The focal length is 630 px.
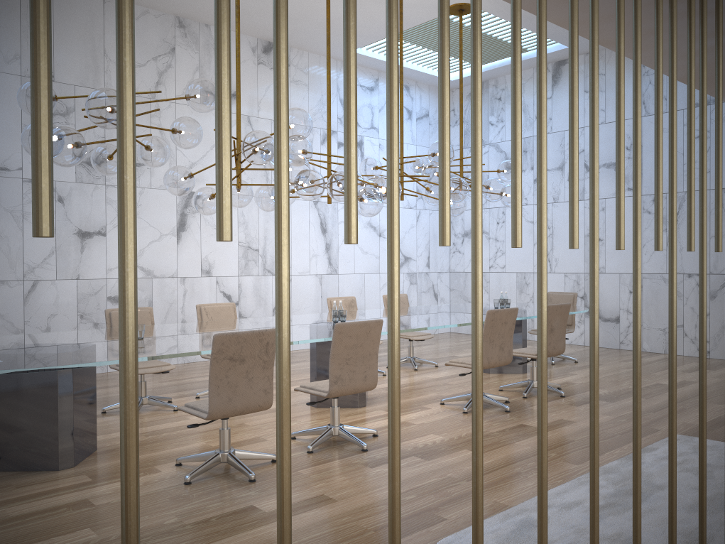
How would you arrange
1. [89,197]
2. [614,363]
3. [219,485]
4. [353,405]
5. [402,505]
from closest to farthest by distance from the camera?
[402,505] < [219,485] < [353,405] < [89,197] < [614,363]

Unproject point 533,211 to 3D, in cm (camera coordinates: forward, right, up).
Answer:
(1155, 314, 110)

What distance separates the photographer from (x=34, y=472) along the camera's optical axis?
4.36m

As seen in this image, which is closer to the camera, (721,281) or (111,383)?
(111,383)

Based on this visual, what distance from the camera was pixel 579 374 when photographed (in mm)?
8053

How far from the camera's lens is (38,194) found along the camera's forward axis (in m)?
0.73

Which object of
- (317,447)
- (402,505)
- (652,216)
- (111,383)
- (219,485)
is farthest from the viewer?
(652,216)

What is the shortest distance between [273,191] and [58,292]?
3562 mm

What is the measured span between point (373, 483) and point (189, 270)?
587cm

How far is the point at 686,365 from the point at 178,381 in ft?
22.4

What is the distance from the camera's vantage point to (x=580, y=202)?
10853mm

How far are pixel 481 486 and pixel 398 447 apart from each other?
27 cm

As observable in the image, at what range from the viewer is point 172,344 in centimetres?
471

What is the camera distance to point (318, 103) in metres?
10.7

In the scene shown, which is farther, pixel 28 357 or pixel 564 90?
pixel 564 90

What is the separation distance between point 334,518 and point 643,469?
221 centimetres

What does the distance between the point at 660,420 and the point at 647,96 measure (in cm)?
619

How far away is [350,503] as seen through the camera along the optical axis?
376 cm

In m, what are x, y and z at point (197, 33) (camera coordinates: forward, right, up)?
(9.24, -2.43, 3.49)

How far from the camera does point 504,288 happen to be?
12045 mm

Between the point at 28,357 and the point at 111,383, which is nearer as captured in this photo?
the point at 28,357

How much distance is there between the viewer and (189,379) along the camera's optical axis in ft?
25.8

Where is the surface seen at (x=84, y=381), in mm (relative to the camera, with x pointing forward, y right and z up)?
(4650, -2055, -810)
